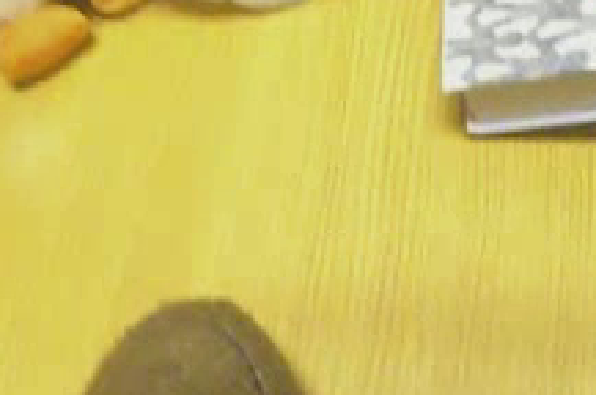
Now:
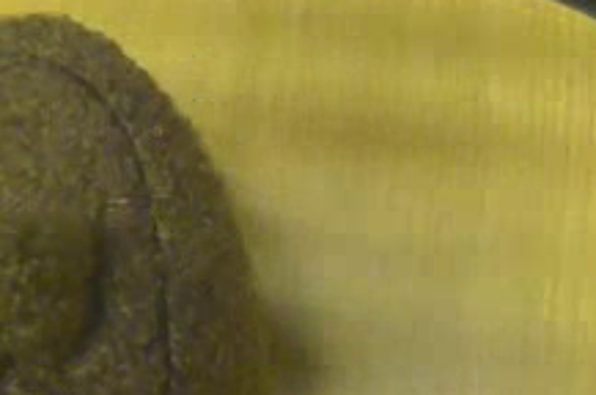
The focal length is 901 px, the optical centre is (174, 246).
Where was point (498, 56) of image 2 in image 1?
out of view
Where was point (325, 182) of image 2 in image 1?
out of view
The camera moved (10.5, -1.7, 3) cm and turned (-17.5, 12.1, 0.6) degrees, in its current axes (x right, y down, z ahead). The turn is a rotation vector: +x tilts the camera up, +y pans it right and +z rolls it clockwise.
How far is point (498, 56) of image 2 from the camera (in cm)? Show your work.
Match in image 1: out of view, so can't triangulate
Estimated depth ~ 28.7 cm
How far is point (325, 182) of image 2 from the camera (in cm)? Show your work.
Match in image 1: out of view, so can't triangulate
Estimated depth ~ 28.6 cm
